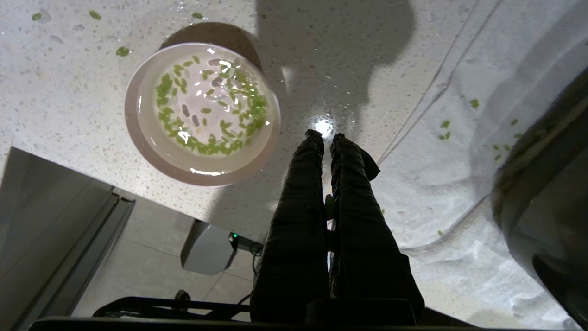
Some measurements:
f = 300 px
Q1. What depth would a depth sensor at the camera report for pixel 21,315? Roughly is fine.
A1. 77 centimeters.

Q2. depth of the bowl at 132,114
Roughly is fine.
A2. 26 centimeters.

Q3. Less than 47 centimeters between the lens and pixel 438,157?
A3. Yes.

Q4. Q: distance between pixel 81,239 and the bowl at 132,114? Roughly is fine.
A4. 100 centimeters.

